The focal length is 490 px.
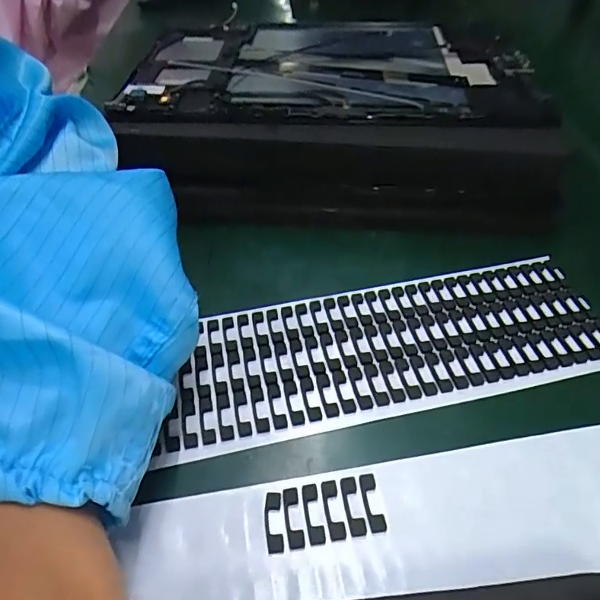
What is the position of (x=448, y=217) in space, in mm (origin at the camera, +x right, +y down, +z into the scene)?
(84, -46, 275)

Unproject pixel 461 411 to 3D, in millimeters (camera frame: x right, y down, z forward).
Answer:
(66, 45, 199)

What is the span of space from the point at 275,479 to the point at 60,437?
7.6cm

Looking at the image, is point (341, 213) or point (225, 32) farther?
point (225, 32)

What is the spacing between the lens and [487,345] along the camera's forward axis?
21.8 centimetres

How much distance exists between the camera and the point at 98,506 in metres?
0.135

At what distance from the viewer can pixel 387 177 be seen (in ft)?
0.846

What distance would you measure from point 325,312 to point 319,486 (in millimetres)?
85

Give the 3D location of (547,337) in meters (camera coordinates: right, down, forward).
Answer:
(0.113, 0.017, 0.223)

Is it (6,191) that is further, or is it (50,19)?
(50,19)

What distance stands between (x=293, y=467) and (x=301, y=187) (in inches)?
5.96

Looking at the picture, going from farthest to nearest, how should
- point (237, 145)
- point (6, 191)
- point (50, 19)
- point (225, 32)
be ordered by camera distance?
point (50, 19), point (225, 32), point (237, 145), point (6, 191)

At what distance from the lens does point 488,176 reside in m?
0.252

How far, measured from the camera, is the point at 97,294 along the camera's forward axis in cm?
16.7

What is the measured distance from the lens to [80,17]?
0.715m

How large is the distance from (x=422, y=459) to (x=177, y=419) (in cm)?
9.6

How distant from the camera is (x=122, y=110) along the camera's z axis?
0.261 m

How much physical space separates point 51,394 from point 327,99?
213 millimetres

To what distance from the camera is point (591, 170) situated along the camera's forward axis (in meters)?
0.240

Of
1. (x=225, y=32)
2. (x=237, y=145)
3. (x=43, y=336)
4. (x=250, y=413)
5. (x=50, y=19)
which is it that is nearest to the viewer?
(x=43, y=336)

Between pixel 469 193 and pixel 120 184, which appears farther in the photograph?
pixel 469 193

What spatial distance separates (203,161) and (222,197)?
0.022 metres

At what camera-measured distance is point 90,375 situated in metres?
0.138
